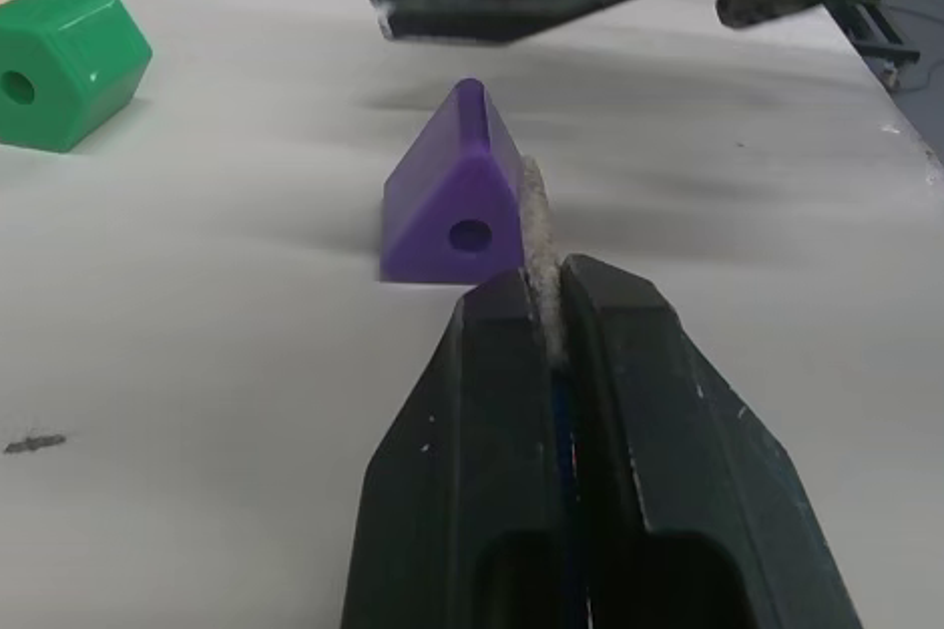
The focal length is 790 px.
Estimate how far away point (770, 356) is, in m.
0.139
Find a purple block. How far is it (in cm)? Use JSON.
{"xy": [458, 185], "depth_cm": 13.5}
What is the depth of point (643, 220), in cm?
17.1
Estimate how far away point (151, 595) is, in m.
0.094
